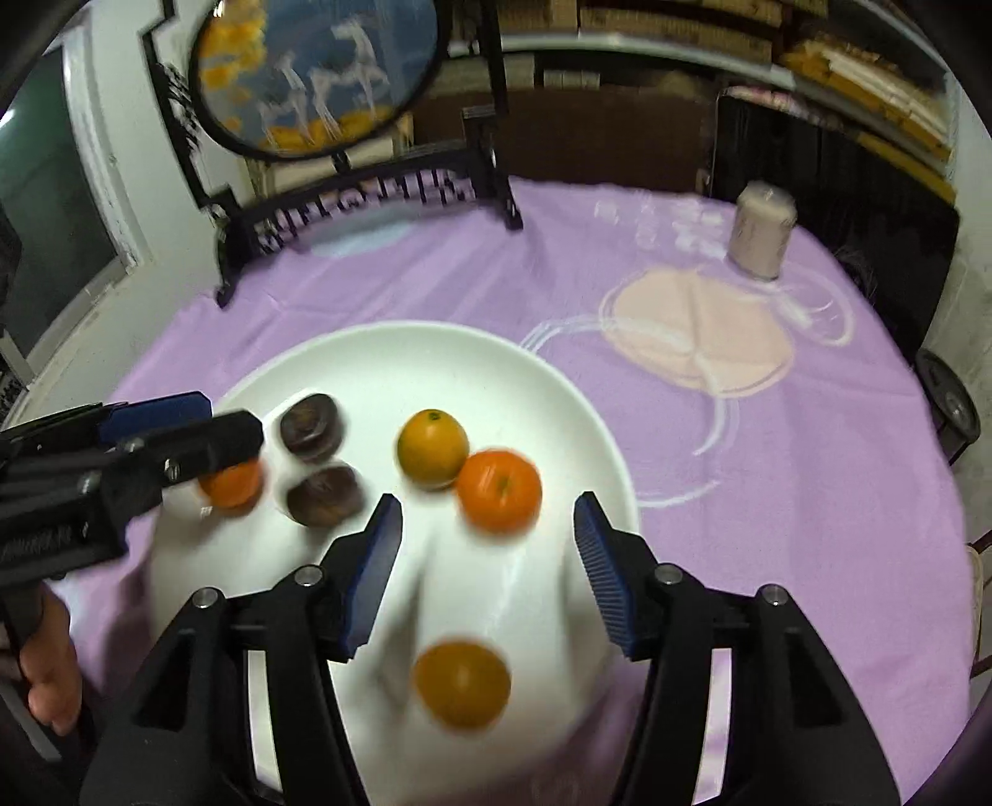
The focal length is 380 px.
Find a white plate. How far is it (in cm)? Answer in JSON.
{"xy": [397, 353], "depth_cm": 22.8}
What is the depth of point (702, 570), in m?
0.15
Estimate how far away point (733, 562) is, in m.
0.15
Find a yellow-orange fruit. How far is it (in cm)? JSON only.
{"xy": [462, 682], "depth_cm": 10.0}
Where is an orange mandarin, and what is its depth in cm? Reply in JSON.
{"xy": [500, 490], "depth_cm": 15.4}
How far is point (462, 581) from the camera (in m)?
0.15
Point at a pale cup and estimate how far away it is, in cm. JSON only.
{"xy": [761, 229], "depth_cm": 26.7}
